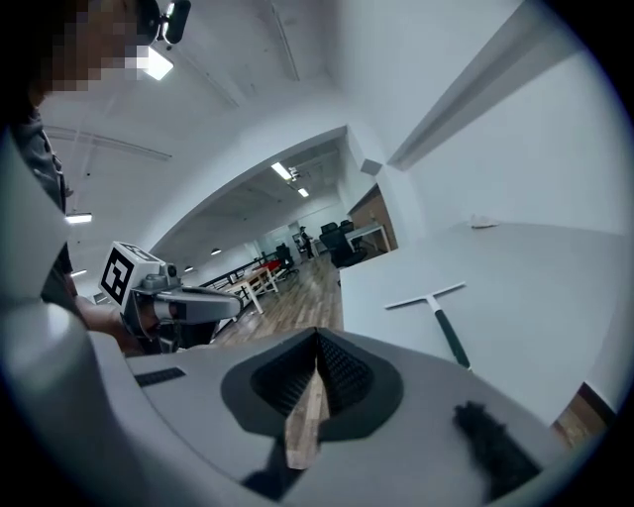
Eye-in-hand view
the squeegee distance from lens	29.8cm.
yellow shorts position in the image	Not found.
